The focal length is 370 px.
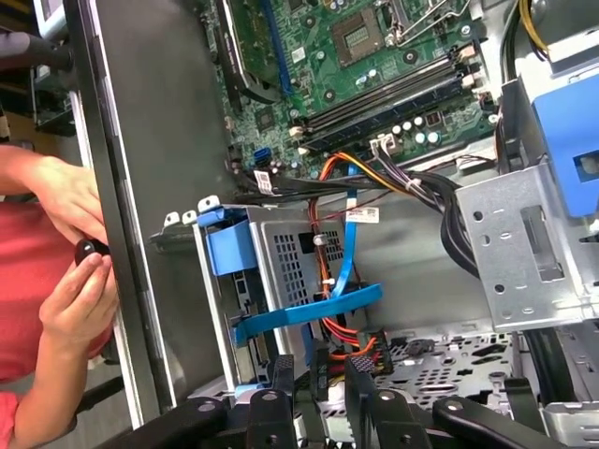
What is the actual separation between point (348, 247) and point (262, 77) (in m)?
0.167

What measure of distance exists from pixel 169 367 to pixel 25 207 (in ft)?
2.219

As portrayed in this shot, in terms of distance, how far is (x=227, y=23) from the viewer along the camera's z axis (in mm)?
307

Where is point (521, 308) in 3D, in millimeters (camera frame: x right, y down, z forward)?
(88, 31, 144)

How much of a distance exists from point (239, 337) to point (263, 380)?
70 mm

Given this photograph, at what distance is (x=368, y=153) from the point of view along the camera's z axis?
1.004 feet

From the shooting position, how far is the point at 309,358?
24.1cm

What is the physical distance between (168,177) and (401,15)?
0.756 ft

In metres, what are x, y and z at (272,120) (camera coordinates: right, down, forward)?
(-0.025, -0.109, 0.369)

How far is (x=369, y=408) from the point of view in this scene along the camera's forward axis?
108 mm

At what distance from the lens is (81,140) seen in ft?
1.856

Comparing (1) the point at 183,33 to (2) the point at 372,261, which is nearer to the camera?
(2) the point at 372,261

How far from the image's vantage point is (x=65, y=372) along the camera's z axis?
1.797 ft

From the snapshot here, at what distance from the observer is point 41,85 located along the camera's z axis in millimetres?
1862

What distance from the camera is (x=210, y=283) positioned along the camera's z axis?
0.233 meters

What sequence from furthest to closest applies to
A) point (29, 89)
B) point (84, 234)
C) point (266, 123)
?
point (29, 89) → point (84, 234) → point (266, 123)

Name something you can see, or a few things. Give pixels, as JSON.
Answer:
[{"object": "flat blue cable", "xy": [317, 309]}]

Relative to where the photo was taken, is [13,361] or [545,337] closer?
[545,337]
